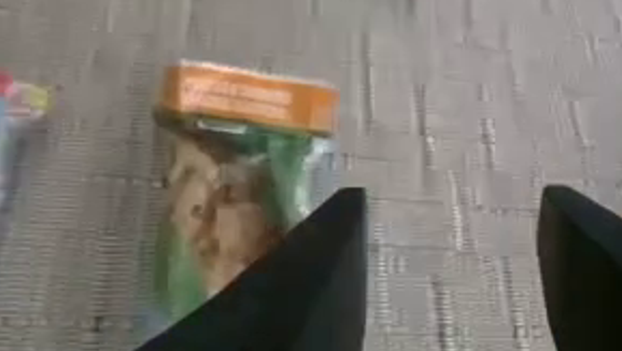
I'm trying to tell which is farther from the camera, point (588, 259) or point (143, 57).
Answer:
point (143, 57)
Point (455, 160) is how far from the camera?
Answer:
19.1 cm
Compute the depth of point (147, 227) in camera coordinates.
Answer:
16.2 cm
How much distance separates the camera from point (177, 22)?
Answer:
18.8 cm
